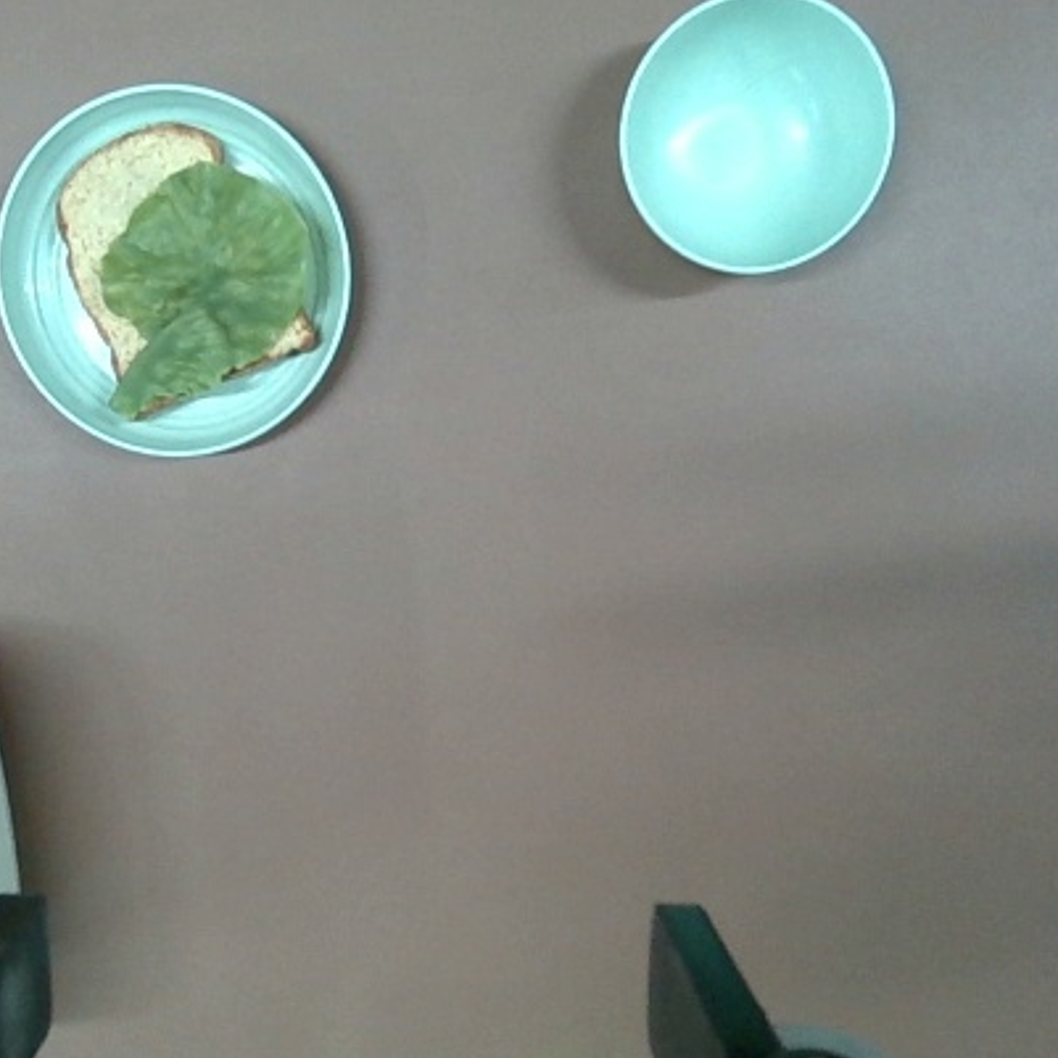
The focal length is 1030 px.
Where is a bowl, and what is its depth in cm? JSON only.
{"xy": [755, 133], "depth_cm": 54.6}
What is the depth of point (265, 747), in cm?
63.8
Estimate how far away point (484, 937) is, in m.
0.656
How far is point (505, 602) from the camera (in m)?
0.613
